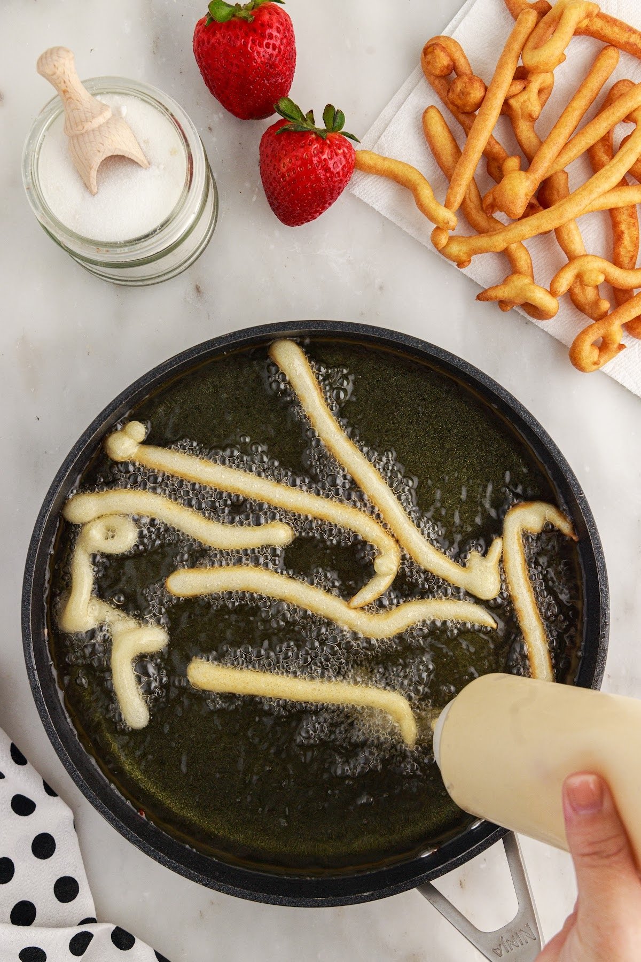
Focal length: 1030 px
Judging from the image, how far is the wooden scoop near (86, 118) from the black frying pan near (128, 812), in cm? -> 32.1 cm.
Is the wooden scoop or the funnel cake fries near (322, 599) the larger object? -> The funnel cake fries.
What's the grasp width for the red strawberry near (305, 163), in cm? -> 4.4 cm.
